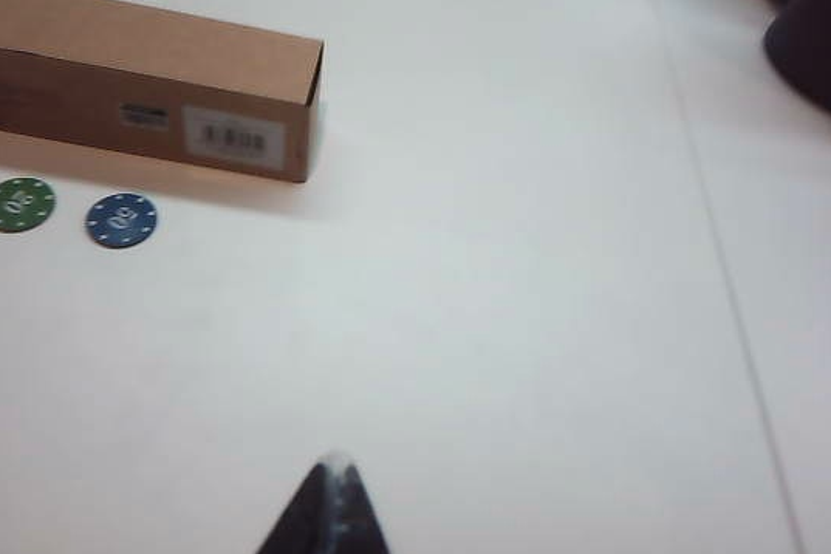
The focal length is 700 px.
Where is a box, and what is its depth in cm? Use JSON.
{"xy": [0, 54], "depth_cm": 39.3}
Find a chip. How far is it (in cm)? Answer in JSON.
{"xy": [121, 218], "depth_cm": 40.5}
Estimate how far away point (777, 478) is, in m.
0.366
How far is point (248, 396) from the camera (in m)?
0.351
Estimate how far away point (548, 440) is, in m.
0.361
